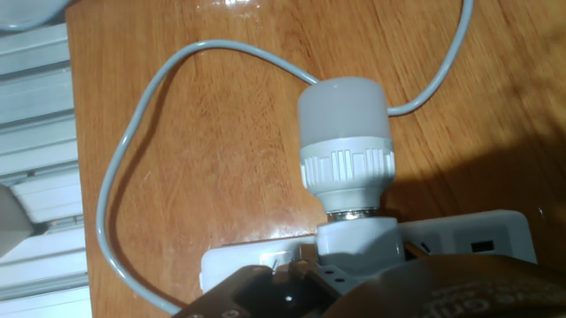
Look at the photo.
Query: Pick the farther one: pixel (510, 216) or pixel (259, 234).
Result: Pixel (259, 234).
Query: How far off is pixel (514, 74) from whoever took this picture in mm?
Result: 302 millimeters.
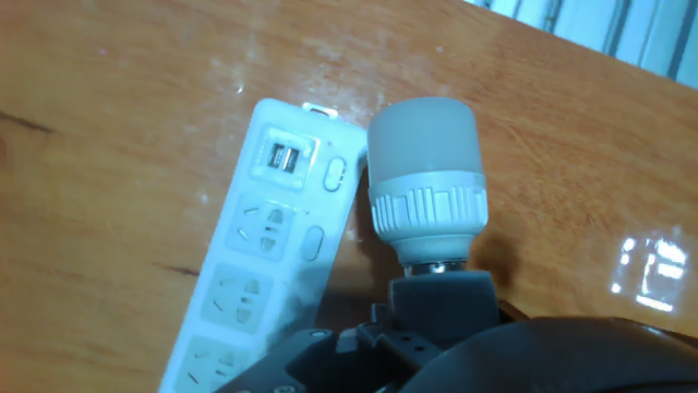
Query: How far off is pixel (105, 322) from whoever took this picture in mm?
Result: 300 millimeters.
